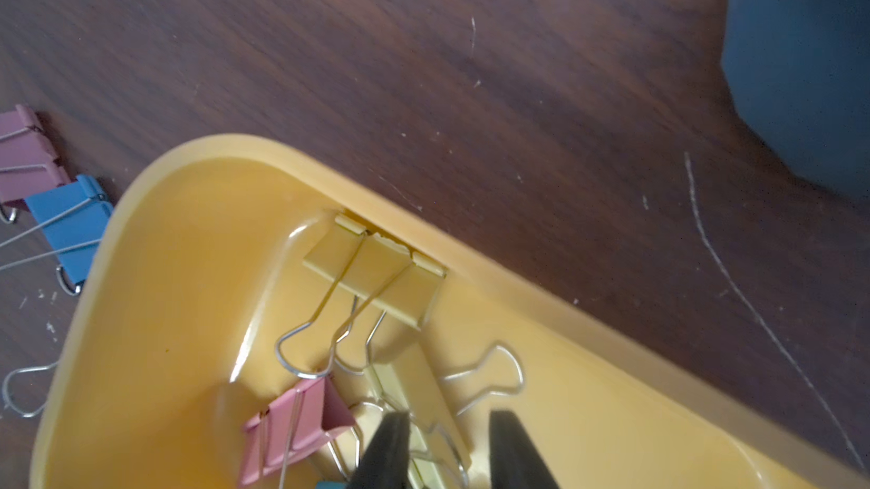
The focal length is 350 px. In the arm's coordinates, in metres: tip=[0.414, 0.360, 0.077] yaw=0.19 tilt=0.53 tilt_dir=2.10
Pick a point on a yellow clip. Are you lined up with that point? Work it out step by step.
Yellow clip: pixel (417, 390)
Going straight down, the gripper lands at: (459, 369)
Gap right in the picture ≈ -0.016 m
Gap up in the picture ≈ -0.006 m
Picture right, in the arm's axes = (cos(yaw), sin(yaw)) = (cos(0.19), sin(0.19)) = (0.982, 0.189)
Picture up, in the arm's axes = (-sin(yaw), cos(yaw)) = (-0.189, 0.982)
Move = gap right × picture right + gap up × picture up = -0.016 × (0.982, 0.189) + (-0.006) × (-0.189, 0.982) = (-0.015, -0.009) m
New position = tip + move = (0.414, 0.360) + (-0.015, -0.009) = (0.399, 0.351) m
Distance to move = √((-0.015)² + (-0.009)²) = 0.017 m
Lined up (within 0.02 m)? 0.017 < 0.02, so yes
